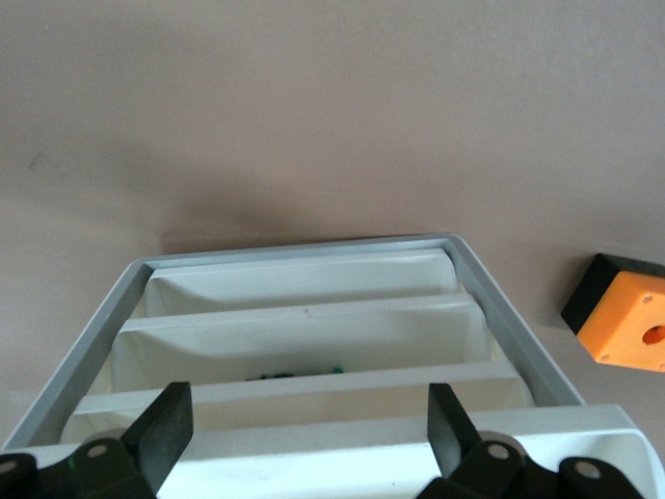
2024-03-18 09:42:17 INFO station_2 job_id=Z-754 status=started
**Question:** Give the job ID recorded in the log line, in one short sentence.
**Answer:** The job ID is Z-754.

**Question:** Let me know the depth of point <384, 213>. Answer in meters. No need to be exact. Use a full sentence.
**Answer:** By my estimate, point <384, 213> is 0.34m from the camera.

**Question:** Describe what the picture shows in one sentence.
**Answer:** Two black gripper fingers are held over a white and grey unit with several open drawer-like compartments on a plain beige surface, with an orange and black block to the right.

**Question:** How big is the depth gap between point <98, 247> and the drawer seen at <312, 452>? Answer in meters. No need to be exact. Use a full sentence.
**Answer:** With the drawer seen at <312, 452> set to zero depth, point <98, 247> sits at 0.20m.

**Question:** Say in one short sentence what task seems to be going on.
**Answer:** The gripper seems to be opening, closing or reaching into a drawer.

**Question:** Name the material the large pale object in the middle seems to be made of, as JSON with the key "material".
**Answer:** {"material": "plastic"}

